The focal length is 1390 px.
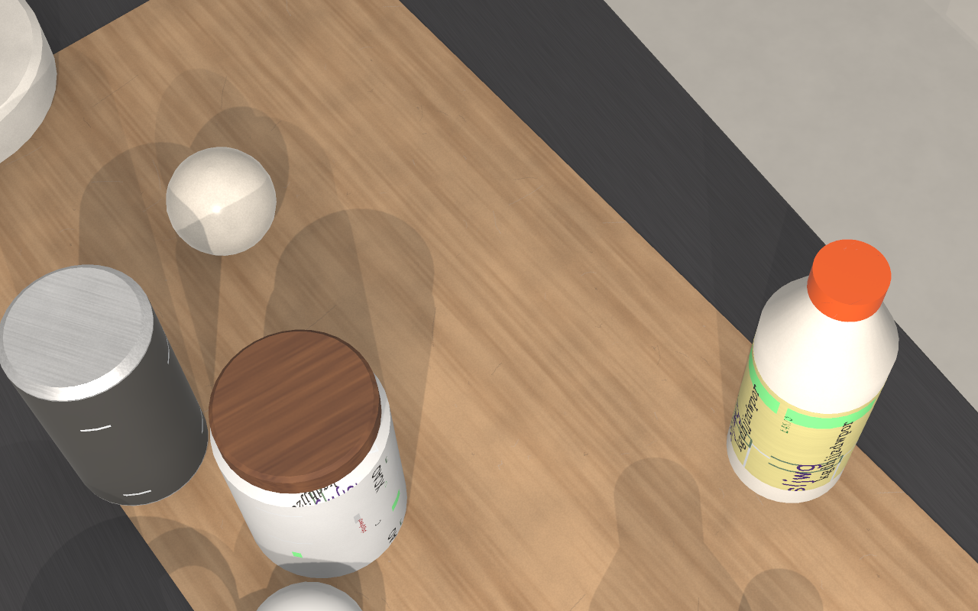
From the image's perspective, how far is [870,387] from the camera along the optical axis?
565 mm

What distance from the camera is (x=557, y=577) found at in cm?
64.7

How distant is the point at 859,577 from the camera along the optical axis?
0.643 metres

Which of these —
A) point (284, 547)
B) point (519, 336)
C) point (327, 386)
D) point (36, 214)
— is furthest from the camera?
point (36, 214)

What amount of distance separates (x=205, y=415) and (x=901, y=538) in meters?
0.343

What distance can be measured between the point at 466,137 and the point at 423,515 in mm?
227

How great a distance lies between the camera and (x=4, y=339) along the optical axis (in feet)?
1.902

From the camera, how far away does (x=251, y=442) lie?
1.844ft

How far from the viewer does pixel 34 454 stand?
0.689 meters

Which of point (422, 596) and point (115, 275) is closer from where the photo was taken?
point (115, 275)

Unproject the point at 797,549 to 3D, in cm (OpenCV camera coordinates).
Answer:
(14.5, 11.5, 65.0)

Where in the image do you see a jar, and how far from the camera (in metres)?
(309, 452), 0.559 metres

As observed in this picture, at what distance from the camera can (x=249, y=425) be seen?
56.6cm

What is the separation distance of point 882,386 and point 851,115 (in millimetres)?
1388

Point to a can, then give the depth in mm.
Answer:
(105, 383), 570 mm

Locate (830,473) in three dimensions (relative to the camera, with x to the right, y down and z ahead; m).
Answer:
(0.157, 0.077, 0.639)

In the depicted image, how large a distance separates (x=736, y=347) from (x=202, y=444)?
27.1cm

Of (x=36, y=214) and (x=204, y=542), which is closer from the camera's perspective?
(x=204, y=542)

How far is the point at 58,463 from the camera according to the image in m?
0.687
